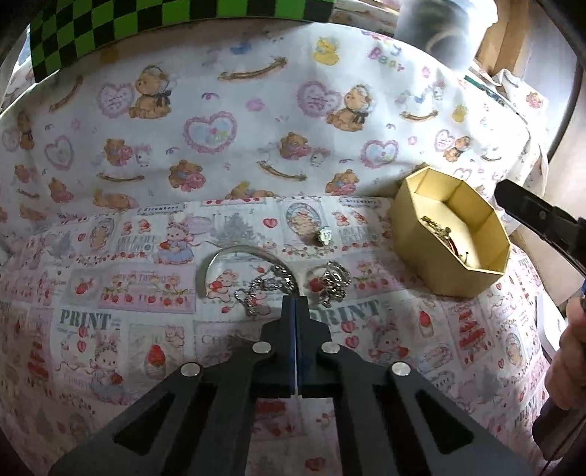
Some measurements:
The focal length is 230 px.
Which is closer: the small stud @ (323, 235), point (258, 113)?
Point (258, 113).
I want to know how far point (406, 188) is from the small stud @ (323, 235). Answer in m.
0.081 metres.
Depth reading at the gold octagonal box @ (440, 255)? Answer in m.
0.138 metres.
Please tell me the depth of point (270, 245) as seen from the camera. Answer in m.
0.162 metres.
